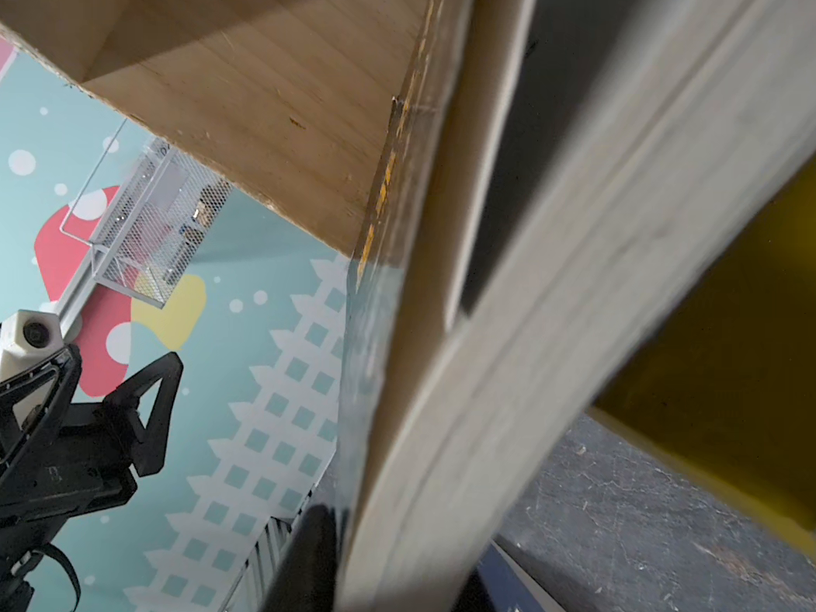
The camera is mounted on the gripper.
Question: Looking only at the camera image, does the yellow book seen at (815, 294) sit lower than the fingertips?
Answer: no

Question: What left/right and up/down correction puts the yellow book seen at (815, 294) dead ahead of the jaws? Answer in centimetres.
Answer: right: 8.0 cm, then up: 3.7 cm

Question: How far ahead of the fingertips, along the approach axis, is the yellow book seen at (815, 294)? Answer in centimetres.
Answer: roughly 1.7 cm

